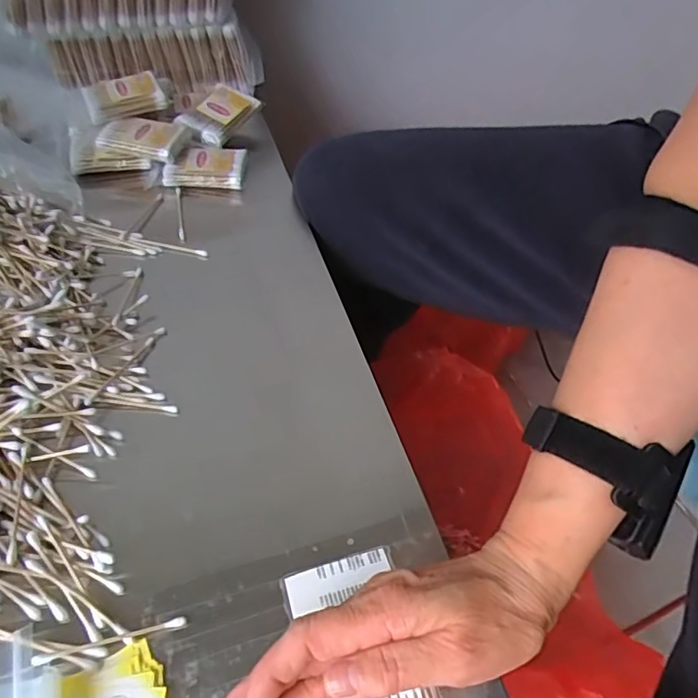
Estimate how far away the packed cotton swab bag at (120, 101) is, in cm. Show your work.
Edge pixels: (86, 106), (170, 87)
Actual span ≈ 8.3 cm
Span in the image = sqrt((170 - 86)^2 + (106 - 87)^2) = 86 px
Focal length ≈ 560 px
Distance = focal length * actual span / span in the image = 560 * 8.3 / 86 = 54.0 cm
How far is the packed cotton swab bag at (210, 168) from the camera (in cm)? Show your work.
Edge pixels: (163, 167), (245, 171)
Actual span ≈ 7.9 cm
Span in the image = sqrt((245 - 163)^2 + (171 - 167)^2) = 82 px
Distance = focal length * actual span / span in the image = 560 * 7.9 / 82 = 54.0 cm
